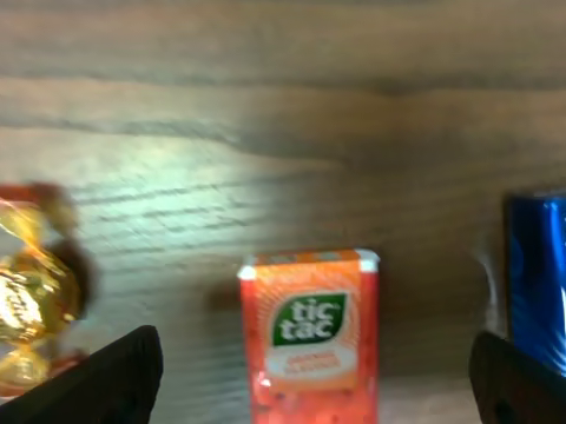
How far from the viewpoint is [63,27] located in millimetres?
115

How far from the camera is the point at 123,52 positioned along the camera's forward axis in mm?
115

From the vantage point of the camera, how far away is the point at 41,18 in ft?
0.375

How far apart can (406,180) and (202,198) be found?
6.4 centimetres

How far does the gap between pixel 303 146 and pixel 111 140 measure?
5.7cm

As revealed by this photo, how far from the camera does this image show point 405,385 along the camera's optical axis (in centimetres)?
12.4

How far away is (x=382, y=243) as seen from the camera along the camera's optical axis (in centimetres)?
12.0

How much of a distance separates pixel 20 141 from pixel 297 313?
95 millimetres

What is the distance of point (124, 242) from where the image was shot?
11.9 cm

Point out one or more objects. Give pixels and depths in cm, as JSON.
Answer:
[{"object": "small orange plastic mint box", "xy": [308, 330], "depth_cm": 10.6}]

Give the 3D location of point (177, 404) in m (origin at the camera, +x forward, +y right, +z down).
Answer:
(0.123, -0.033, 0.062)

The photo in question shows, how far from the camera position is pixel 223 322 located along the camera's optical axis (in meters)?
0.121

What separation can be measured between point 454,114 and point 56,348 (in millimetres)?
144

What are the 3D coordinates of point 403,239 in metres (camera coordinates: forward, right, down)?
(0.120, 0.039, 0.009)

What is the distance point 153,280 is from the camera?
120 mm
